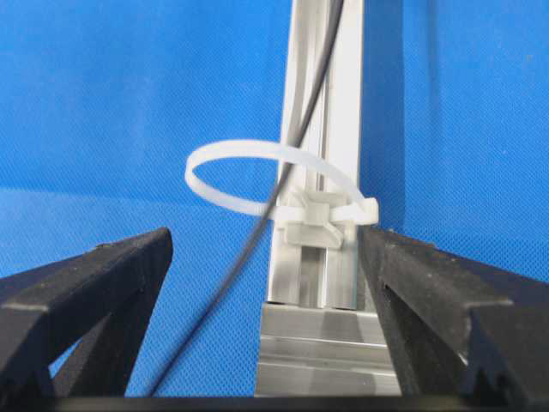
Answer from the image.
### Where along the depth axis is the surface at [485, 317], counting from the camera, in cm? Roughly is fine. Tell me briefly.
8 centimetres.

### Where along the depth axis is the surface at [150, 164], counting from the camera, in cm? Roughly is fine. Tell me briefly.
23 centimetres.

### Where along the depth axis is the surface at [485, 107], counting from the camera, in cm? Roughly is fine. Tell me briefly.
24 centimetres.

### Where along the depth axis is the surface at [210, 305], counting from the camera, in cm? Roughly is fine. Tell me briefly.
21 centimetres.

